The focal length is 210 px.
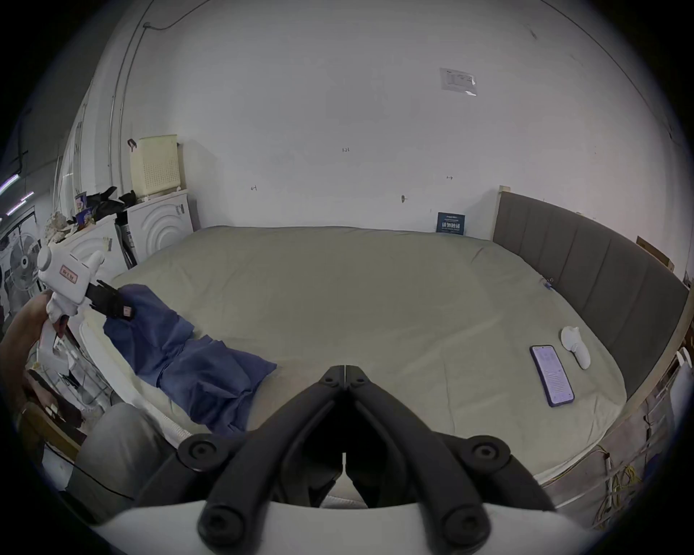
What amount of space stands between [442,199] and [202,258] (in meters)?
1.294

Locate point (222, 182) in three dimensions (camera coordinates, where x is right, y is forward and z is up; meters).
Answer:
(-0.921, 1.228, 0.705)

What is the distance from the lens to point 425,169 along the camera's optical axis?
1006 millimetres

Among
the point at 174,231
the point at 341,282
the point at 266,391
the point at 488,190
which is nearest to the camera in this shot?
the point at 266,391

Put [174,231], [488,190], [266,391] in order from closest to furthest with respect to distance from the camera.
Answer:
[266,391] < [488,190] < [174,231]

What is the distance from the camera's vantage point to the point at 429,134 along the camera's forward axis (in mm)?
903

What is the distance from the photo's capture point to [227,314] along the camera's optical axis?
0.458 metres

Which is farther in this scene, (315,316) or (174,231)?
(174,231)

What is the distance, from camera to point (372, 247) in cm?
87.1

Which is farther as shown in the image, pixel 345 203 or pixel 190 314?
pixel 345 203

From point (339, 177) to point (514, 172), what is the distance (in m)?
1.093

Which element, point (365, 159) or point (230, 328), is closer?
point (230, 328)

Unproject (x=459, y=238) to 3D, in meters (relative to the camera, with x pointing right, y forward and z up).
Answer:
(0.614, 1.004, 0.217)

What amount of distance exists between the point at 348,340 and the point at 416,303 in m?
0.209

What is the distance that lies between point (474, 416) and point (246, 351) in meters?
0.428

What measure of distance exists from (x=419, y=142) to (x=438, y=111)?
240mm

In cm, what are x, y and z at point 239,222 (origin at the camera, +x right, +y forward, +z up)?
(-79.3, 135.3, 41.1)

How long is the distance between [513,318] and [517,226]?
62.1 cm

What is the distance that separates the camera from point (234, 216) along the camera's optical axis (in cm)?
134.0

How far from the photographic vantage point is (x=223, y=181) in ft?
4.006

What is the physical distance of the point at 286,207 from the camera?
124.7cm

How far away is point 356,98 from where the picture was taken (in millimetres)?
867

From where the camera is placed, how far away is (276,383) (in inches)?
12.07
